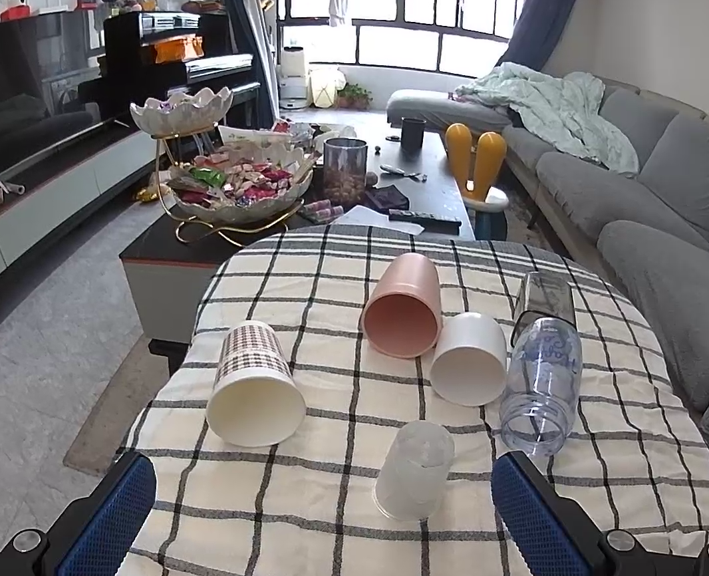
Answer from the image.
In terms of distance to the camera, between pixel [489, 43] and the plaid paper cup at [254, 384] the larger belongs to pixel [489, 43].
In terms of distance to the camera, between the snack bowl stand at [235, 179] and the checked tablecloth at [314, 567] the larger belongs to the snack bowl stand.
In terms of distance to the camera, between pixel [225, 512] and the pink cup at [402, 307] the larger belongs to the pink cup at [402, 307].
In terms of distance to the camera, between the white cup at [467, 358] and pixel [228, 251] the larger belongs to pixel [228, 251].
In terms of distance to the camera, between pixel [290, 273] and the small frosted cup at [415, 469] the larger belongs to pixel [290, 273].
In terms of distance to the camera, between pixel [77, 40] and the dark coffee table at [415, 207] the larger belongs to pixel [77, 40].
